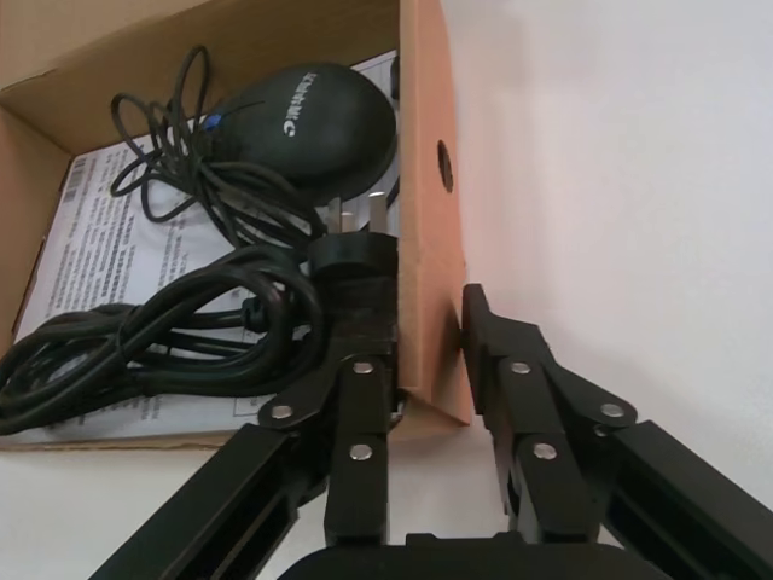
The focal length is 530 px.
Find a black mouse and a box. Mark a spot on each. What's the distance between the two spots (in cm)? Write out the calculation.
Black mouse: at (307, 123), depth ~ 20.5 cm
Box: at (73, 51), depth ~ 25.6 cm
Gap across the image ~ 13.5 cm
Depth gap = 25.6 - 20.5 = 5.1 cm
Total distance = sqrt(gap across the image**2 + depth gap**2) = sqrt(13.5**2 + 5.1**2) = 14.4 cm
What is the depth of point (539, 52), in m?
0.217
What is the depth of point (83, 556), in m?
0.220
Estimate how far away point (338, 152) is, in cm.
20.6
